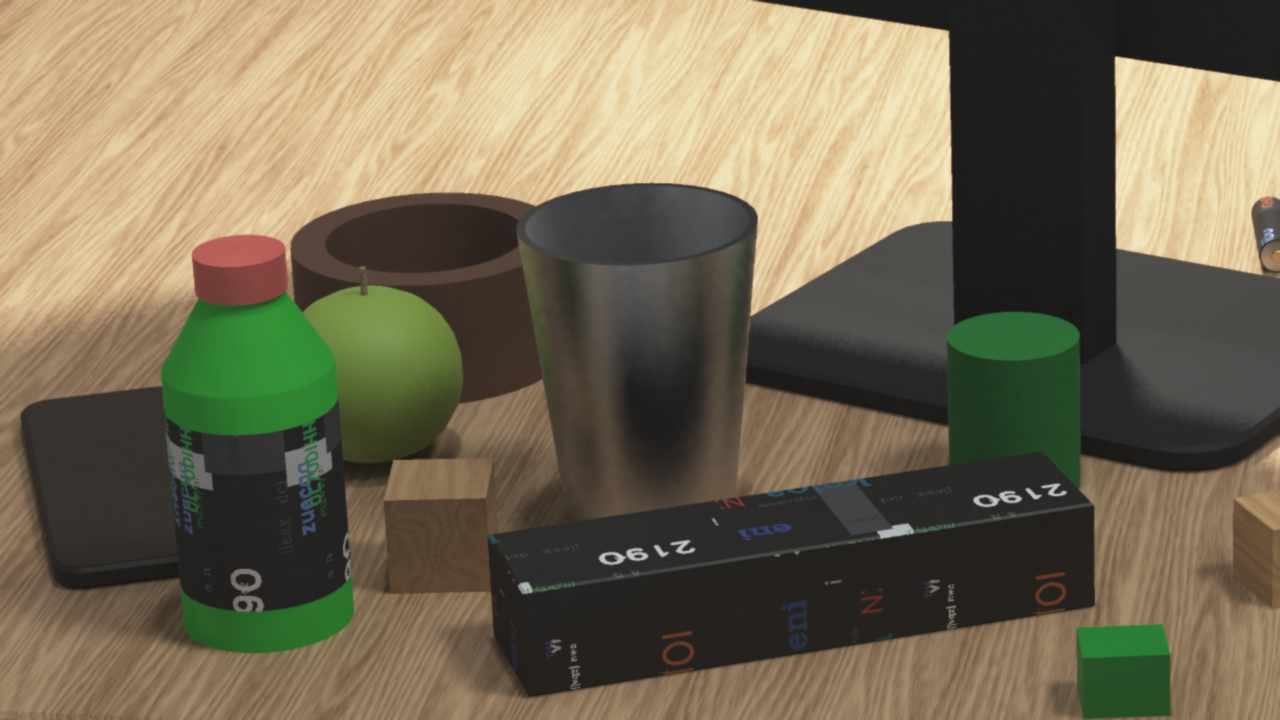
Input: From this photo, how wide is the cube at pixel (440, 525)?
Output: Approximately 0.04 m.
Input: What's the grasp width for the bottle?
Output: Approximately 0.06 m.
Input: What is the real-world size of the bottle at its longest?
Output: Approximately 0.14 m.
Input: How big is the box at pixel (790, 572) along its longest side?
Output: Approximately 0.20 m.
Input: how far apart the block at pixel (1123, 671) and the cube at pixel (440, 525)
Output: Approximately 0.24 m.
